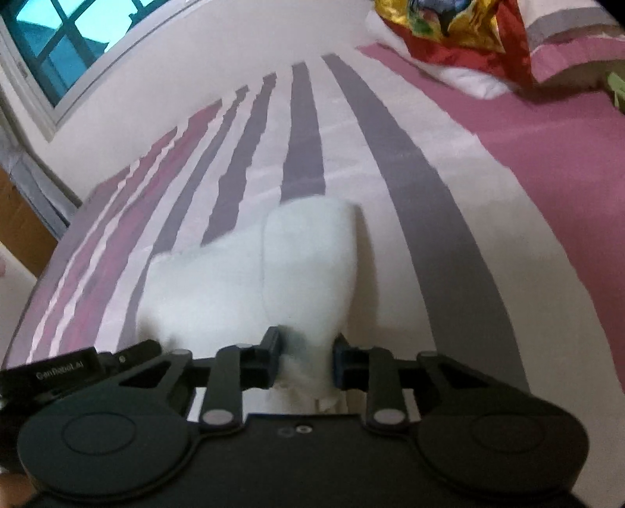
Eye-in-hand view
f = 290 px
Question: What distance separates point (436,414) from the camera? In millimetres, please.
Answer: It's about 54 millimetres away.

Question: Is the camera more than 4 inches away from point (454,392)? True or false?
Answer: false

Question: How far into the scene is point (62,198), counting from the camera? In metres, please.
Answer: Its depth is about 0.981 metres.

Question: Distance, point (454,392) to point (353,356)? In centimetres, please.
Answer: I'd say 4.4 centimetres.

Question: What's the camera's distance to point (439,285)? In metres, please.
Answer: 0.169 metres from the camera.

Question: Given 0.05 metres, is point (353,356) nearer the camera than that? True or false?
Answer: false

